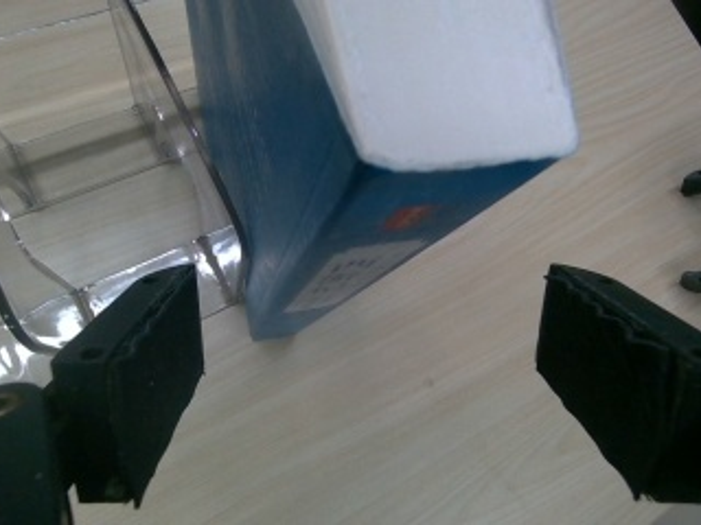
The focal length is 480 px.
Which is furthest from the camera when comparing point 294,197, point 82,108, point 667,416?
point 82,108

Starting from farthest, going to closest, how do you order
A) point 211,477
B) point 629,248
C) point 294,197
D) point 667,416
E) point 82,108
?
point 629,248, point 82,108, point 211,477, point 294,197, point 667,416

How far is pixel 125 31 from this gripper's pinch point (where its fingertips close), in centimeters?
17.6

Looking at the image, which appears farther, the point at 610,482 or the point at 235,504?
the point at 610,482

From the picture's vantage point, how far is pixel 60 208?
26.9 centimetres

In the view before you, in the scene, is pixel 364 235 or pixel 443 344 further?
pixel 443 344

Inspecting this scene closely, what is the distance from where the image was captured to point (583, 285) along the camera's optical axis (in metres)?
0.09

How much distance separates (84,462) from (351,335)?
0.779ft

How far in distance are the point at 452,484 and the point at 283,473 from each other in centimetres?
10.4

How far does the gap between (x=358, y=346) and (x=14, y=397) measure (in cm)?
24.5

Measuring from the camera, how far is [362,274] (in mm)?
120

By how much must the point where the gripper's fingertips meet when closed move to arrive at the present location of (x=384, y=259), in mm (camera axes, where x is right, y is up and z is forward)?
(4, 8, -10)

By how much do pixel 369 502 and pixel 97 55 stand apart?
325 millimetres

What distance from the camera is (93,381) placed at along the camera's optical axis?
6.2 centimetres

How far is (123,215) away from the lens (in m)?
0.28

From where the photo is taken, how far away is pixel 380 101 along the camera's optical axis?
5.6 cm

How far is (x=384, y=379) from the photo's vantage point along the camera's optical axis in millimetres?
298

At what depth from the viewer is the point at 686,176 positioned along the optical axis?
392 mm

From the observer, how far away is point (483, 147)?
0.191 ft

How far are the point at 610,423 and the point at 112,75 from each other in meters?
0.33

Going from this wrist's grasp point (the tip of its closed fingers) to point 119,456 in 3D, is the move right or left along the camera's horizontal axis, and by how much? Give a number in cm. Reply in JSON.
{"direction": "left", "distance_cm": 3.6}

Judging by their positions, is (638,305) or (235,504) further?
(235,504)

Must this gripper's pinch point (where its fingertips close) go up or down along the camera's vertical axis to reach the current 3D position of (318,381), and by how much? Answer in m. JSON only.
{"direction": "down", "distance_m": 0.065}

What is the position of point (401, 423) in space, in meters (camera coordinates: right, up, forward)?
(0.031, -0.099, 0.294)

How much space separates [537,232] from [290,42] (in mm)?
325

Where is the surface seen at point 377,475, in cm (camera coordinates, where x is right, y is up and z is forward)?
(1.6, -12.7, 28.3)

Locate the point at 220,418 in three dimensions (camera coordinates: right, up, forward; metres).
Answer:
(-0.075, -0.089, 0.267)
